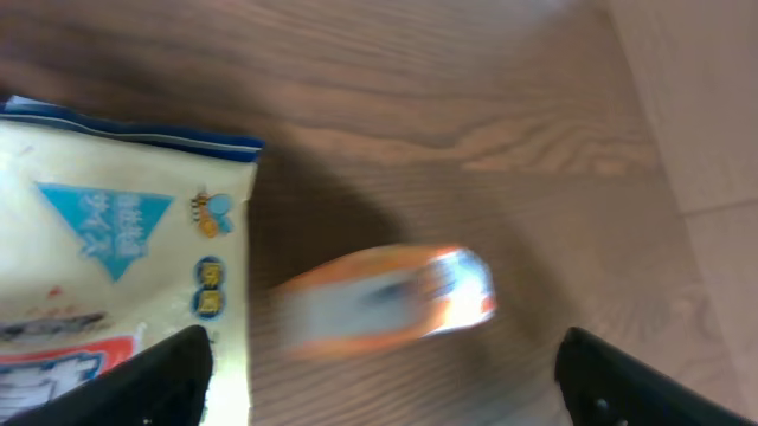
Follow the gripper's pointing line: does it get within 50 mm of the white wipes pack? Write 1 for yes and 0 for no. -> 0
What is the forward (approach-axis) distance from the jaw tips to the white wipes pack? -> About 27 mm.
